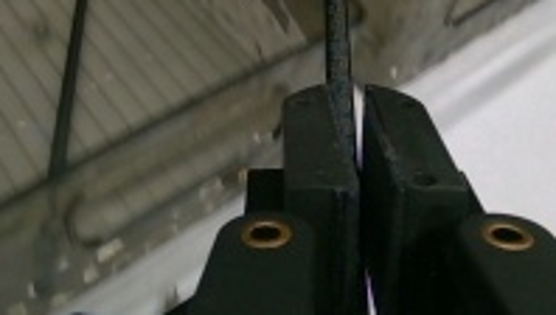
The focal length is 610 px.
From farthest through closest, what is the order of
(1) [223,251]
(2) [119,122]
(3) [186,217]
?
(2) [119,122], (3) [186,217], (1) [223,251]

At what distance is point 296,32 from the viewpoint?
0.838 feet

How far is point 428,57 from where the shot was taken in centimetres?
29.1

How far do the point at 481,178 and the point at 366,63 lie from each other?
7.3cm

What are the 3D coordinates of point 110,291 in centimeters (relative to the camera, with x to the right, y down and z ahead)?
(-6.1, 4.8, 23.1)

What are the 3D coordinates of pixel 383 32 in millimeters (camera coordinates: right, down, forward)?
(45, -53, 255)

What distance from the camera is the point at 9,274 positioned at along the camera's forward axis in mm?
184

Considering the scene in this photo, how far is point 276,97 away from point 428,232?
0.456 ft

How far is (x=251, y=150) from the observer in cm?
22.9

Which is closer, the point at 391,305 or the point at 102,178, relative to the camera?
the point at 391,305

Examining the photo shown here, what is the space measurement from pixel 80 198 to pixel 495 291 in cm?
14.0

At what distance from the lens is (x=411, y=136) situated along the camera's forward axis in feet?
0.291

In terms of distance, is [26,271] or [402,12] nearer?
[26,271]

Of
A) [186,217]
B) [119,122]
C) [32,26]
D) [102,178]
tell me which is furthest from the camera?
[32,26]

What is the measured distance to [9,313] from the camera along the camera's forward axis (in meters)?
0.204

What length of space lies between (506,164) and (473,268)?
22.8cm

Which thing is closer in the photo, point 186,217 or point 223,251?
point 223,251

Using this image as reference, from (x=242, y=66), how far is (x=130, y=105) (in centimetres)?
5.6

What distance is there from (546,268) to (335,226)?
2.6 cm

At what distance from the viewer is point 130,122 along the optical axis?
0.885 ft

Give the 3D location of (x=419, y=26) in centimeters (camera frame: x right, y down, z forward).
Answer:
(6.1, -5.6, 25.7)

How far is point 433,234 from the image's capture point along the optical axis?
3.07 inches

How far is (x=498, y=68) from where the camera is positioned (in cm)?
31.1
